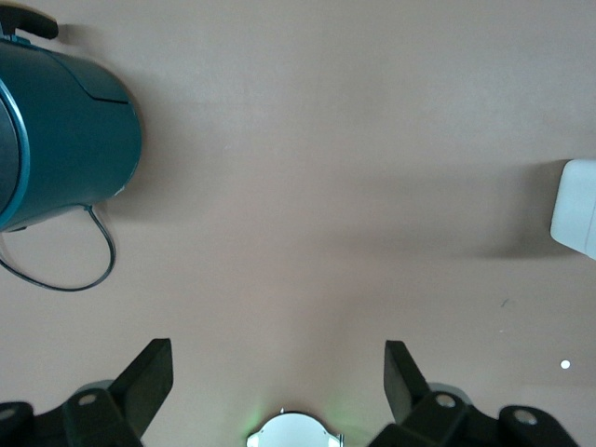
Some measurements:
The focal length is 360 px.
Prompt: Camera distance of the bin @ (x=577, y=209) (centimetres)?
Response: Close to 54.8 cm.

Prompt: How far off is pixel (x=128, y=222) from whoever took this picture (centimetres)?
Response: 62.7 cm from the camera.

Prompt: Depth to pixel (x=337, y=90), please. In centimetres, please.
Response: Looks like 56.9 cm.

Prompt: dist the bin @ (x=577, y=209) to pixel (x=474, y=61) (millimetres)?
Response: That's roughly 277 mm.

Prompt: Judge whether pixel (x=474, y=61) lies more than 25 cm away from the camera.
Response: yes

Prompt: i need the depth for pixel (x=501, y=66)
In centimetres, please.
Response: That's 55.6 cm.

